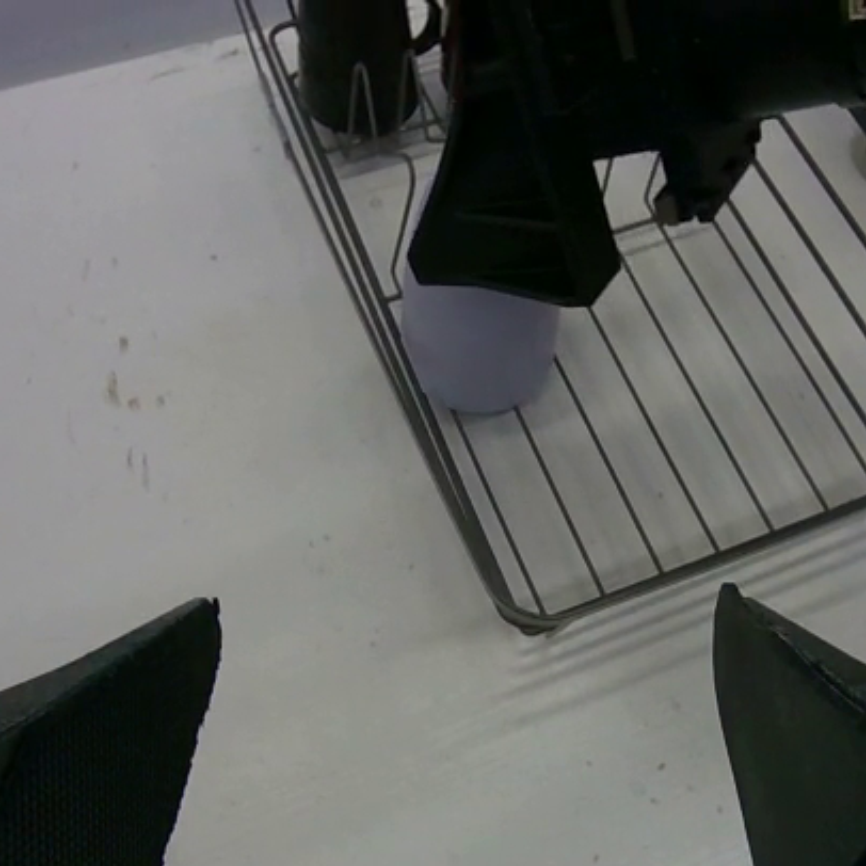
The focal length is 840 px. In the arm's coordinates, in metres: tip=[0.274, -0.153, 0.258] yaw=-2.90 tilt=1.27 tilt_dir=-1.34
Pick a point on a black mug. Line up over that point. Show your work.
Black mug: pixel (357, 47)
Spot straight below the gripper: (465, 798)
Error right in the image ≈ -0.064 m
Error up in the image ≈ 0.359 m
Image right, in the arm's axes = (cos(yaw), sin(yaw)) = (cos(-2.90), sin(-2.90)) = (-0.971, -0.239)
Image up, in the arm's axes = (-sin(yaw), cos(yaw)) = (0.239, -0.971)
Move = error right · image right + error up · image up = -0.064 · (-0.971, -0.239) + 0.359 · (0.239, -0.971) = (0.148, -0.333) m
Goal = tip + move = (0.274, -0.153) + (0.148, -0.333) = (0.422, -0.486) m
Length of the move = √(0.148² + (-0.333)²) = 0.364 m
Lined up to begin with (within 0.02 m)? 0.364 ≥ 0.02, so no
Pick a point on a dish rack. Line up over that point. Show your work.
Dish rack: pixel (760, 385)
Spot straight below the gripper: (465, 798)
Error right in the image ≈ 0.156 m
Error up in the image ≈ 0.215 m
Image right, in the arm's axes = (cos(yaw), sin(yaw)) = (cos(-2.90), sin(-2.90)) = (-0.971, -0.239)
Image up, in the arm's axes = (-sin(yaw), cos(yaw)) = (0.239, -0.971)
Move = error right · image right + error up · image up = 0.156 · (-0.971, -0.239) + 0.215 · (0.239, -0.971) = (-0.100, -0.246) m
Goal = tip + move = (0.274, -0.153) + (-0.100, -0.246) = (0.174, -0.399) m
Length of the move = √((-0.100)² + (-0.246)²) = 0.266 m
Lined up to begin with (within 0.02 m)? 0.266 ≥ 0.02, so no
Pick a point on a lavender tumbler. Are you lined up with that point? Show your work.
Lavender tumbler: pixel (480, 346)
Spot straight below the gripper: (465, 798)
Error right in the image ≈ 0.003 m
Error up in the image ≈ 0.179 m
Image right, in the arm's axes = (cos(yaw), sin(yaw)) = (cos(-2.90), sin(-2.90)) = (-0.971, -0.239)
Image up, in the arm's axes = (-sin(yaw), cos(yaw)) = (0.239, -0.971)
Move = error right · image right + error up · image up = 0.003 · (-0.971, -0.239) + 0.179 · (0.239, -0.971) = (0.040, -0.175) m
Goal = tip + move = (0.274, -0.153) + (0.040, -0.175) = (0.314, -0.328) m
Length of the move = √(0.040² + (-0.175)²) = 0.180 m
Lined up (within 0.02 m)? 0.180 ≥ 0.02, so no
